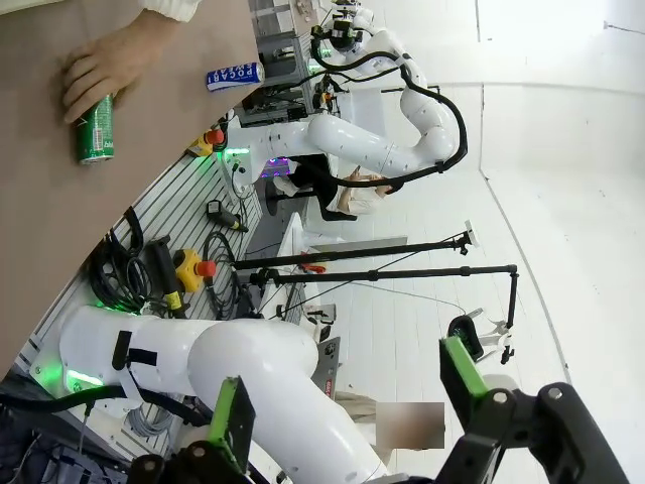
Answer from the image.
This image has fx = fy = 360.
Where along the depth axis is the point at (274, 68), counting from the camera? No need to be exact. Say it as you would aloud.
two hundred ninety-three centimetres
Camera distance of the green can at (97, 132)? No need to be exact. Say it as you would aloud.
thirty-eight centimetres
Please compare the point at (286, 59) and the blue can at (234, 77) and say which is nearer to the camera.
the blue can at (234, 77)
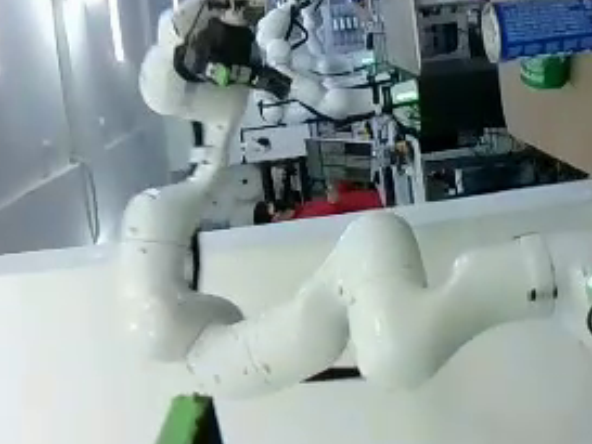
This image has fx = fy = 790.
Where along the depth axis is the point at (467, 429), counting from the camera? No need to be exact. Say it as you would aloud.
one hundred ten centimetres
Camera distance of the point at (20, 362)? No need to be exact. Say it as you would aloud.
one hundred eighteen centimetres
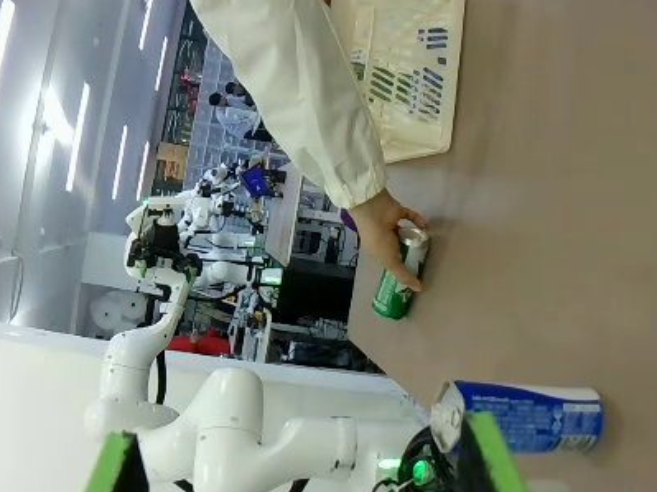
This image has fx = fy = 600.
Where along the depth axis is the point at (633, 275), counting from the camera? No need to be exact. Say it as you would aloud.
forty-three centimetres
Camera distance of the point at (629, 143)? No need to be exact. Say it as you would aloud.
forty-five centimetres
